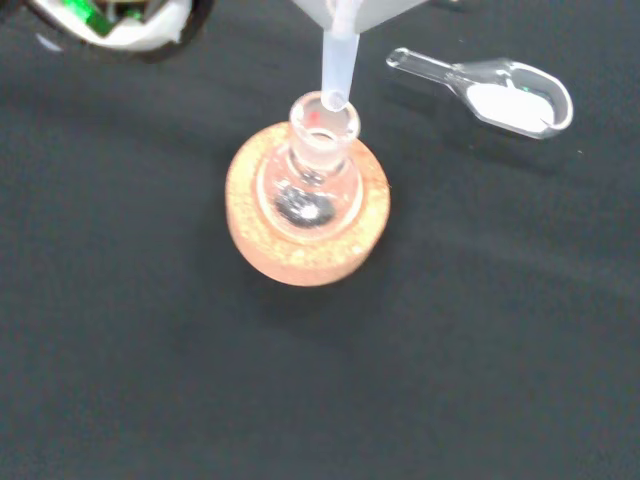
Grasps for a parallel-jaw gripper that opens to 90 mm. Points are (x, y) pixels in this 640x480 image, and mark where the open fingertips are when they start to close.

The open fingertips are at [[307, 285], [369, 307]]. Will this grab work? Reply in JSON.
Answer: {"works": false, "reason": "finger_hits_object"}

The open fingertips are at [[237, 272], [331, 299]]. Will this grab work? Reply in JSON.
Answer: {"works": false, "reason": "slips"}

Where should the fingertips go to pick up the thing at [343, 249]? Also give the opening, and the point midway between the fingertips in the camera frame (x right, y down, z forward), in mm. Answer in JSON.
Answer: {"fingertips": [[284, 104], [369, 130]], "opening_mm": 33, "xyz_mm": [2, -46, 228]}

